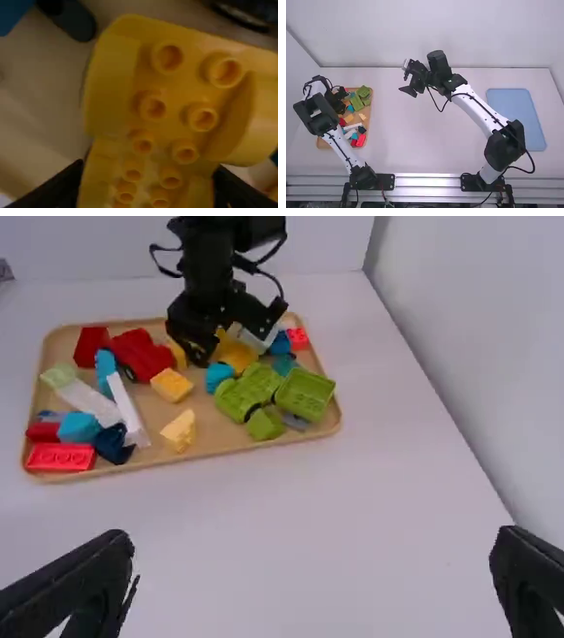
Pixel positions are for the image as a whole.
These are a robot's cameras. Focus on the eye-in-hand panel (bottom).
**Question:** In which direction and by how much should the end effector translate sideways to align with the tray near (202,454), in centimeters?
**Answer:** Left by 13.3 cm

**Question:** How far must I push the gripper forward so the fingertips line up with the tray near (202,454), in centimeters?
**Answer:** 31.4 cm

